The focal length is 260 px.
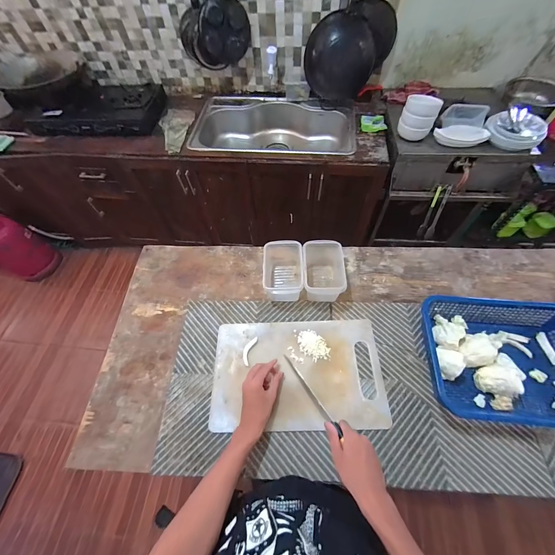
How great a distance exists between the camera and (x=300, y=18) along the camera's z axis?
1228 millimetres

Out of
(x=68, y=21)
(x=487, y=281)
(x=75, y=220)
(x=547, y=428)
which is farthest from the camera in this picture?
(x=75, y=220)

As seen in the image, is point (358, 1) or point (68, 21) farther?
point (68, 21)

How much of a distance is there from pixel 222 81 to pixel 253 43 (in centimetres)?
24.6

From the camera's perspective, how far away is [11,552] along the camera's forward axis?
1137 millimetres

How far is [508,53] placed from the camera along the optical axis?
124.3cm

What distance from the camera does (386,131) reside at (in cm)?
125.5

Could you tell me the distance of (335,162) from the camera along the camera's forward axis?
1.210 meters

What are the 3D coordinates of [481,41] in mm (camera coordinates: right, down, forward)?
(961, -1112, 1231)

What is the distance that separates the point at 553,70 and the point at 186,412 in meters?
2.089

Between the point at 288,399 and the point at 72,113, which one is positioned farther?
the point at 72,113

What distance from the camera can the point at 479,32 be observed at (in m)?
1.208

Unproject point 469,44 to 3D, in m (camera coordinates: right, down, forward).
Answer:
(0.918, -1.109, 1.245)

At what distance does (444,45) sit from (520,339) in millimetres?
1453

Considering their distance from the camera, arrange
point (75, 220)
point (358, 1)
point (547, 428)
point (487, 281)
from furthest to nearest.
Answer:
point (75, 220) → point (358, 1) → point (487, 281) → point (547, 428)

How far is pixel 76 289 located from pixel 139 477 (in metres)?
1.297

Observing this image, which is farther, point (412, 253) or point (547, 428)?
point (412, 253)

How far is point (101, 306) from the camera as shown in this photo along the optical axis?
5.953 ft

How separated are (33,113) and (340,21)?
1626mm

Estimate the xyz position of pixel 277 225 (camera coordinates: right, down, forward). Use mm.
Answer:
(1, -322, 1626)

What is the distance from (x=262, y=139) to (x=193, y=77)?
500 mm

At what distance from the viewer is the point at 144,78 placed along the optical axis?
1.515 metres

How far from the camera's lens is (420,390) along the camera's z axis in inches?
23.42
